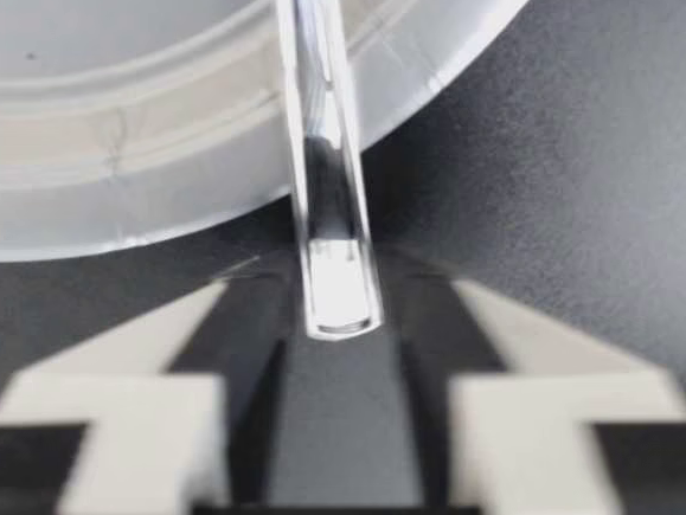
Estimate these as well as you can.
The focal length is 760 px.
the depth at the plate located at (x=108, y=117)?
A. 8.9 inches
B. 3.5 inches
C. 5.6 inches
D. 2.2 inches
C. 5.6 inches
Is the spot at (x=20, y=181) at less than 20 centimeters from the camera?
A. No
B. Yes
B. Yes
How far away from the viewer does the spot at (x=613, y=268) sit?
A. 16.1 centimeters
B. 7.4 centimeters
A. 16.1 centimeters
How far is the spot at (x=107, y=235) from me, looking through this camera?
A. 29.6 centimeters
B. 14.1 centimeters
B. 14.1 centimeters
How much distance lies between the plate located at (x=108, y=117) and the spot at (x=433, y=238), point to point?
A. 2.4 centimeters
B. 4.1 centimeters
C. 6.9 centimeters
C. 6.9 centimeters
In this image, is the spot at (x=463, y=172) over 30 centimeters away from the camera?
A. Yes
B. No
B. No
